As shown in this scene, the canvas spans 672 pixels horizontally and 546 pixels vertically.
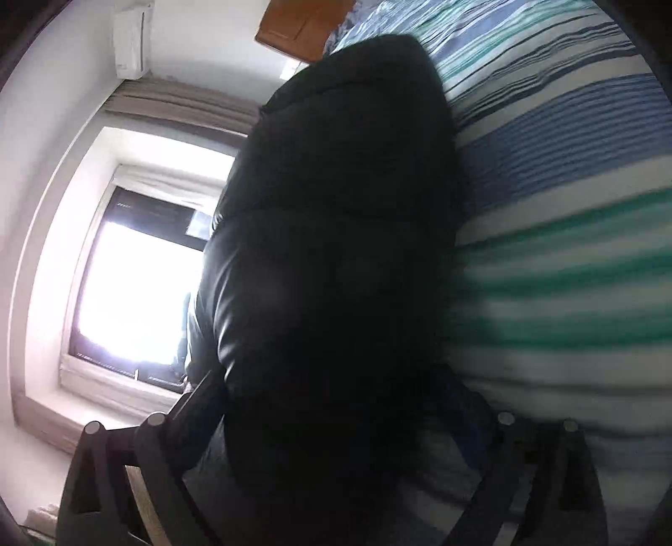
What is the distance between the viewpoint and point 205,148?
5.708ft

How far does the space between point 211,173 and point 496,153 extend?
2.607 m

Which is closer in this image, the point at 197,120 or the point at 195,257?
the point at 197,120

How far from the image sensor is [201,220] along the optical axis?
96.91 inches

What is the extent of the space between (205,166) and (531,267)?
8.440ft

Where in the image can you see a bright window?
[139, 286]

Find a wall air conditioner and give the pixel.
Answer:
(132, 40)

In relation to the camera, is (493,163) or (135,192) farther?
(135,192)

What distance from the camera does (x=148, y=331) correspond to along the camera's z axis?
2.116 meters

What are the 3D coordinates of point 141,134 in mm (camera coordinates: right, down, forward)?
(-1671, -1363, 1471)

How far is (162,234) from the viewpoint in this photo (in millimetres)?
2279

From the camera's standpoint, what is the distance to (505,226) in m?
0.079

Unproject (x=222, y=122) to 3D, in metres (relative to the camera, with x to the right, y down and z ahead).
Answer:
(-0.911, -1.392, 1.656)

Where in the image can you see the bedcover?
[566, 251]

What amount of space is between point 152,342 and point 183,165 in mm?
1790

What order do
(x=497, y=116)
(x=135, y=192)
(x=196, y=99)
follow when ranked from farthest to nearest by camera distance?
(x=135, y=192), (x=196, y=99), (x=497, y=116)

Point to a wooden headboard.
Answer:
(303, 25)

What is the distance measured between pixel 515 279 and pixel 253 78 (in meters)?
2.376

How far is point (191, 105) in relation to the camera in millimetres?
1524

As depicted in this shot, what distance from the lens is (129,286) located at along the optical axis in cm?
208.0

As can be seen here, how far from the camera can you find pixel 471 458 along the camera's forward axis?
6.2 cm
